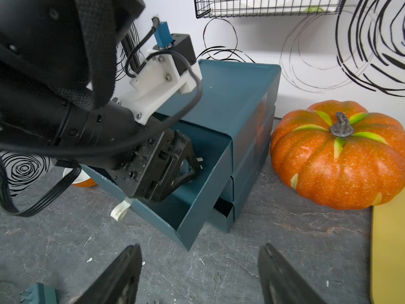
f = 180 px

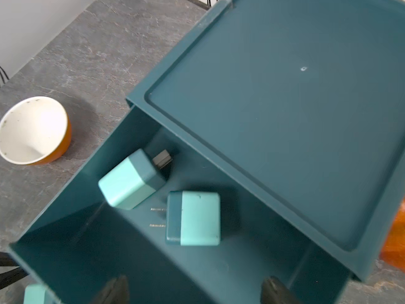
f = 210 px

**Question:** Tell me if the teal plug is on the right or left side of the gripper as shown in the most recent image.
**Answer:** left

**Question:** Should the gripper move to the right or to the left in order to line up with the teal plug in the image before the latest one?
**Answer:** left

